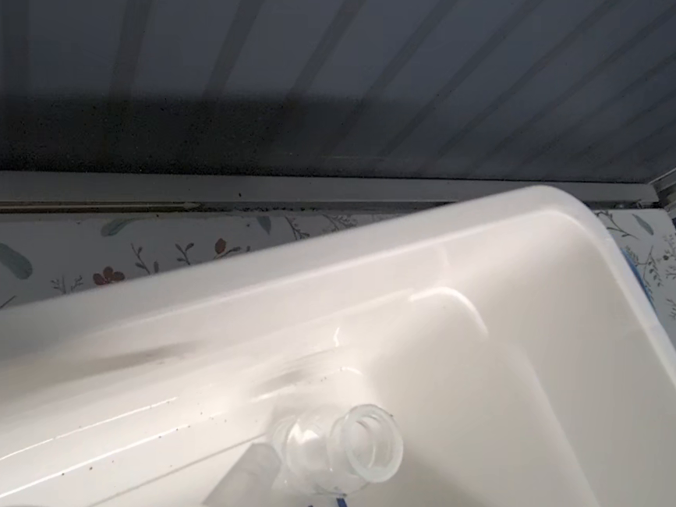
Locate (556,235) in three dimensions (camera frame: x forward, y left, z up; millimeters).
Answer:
(254, -91, 6)

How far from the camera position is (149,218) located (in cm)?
33.7

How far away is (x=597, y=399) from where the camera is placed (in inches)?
10.26

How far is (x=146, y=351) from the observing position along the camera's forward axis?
0.159 metres

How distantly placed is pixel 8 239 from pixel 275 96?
18.7 cm

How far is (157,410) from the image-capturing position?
0.284m

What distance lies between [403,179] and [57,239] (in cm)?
30.3

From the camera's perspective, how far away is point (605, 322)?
0.254m

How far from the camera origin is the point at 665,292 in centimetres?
59.1

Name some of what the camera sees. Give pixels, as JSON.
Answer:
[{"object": "small glass flask", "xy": [343, 456]}]

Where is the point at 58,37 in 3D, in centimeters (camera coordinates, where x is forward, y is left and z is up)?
(24.9, 14.1, 10.2)

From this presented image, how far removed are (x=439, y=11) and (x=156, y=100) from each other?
173mm

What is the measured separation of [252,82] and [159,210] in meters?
0.104

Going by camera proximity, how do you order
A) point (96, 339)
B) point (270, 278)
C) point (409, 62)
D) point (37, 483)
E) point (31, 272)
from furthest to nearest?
point (409, 62), point (31, 272), point (37, 483), point (270, 278), point (96, 339)

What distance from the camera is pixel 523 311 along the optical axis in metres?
0.279

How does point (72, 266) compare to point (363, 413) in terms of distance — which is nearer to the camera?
point (363, 413)

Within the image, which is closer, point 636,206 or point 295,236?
point 295,236

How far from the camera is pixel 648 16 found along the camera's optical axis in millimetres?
400
